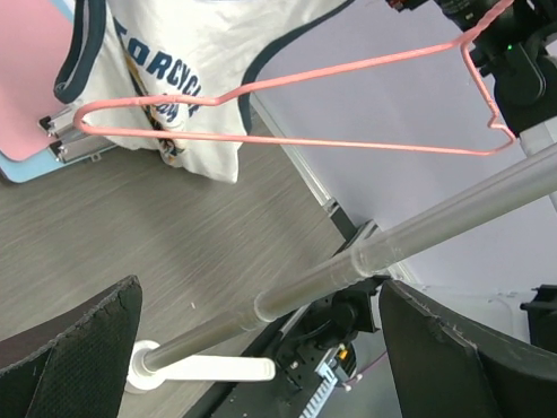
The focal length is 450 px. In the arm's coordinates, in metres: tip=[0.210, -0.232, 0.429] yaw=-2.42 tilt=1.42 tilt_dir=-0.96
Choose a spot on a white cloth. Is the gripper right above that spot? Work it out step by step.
White cloth: pixel (194, 22)
Where the gripper would land: (24, 411)
Offset right in the image ≈ 0.026 m
Offset up in the image ≈ 0.332 m
Image right, in the arm's axes = (cos(yaw), sin(yaw)) = (cos(-2.42), sin(-2.42)) = (-0.751, -0.661)
Image up, in the arm's axes = (-sin(yaw), cos(yaw)) = (0.661, -0.751)
Move = offset right × image right + offset up × image up = 0.026 × (-0.751, -0.661) + 0.332 × (0.661, -0.751) = (0.200, -0.267) m
New position = tip + move = (0.210, -0.232) + (0.200, -0.267) = (0.410, -0.499) m
Distance to move = √(0.200² + (-0.267)²) = 0.334 m
Lined up (within 0.02 m)? 0.334 ≥ 0.02, so no
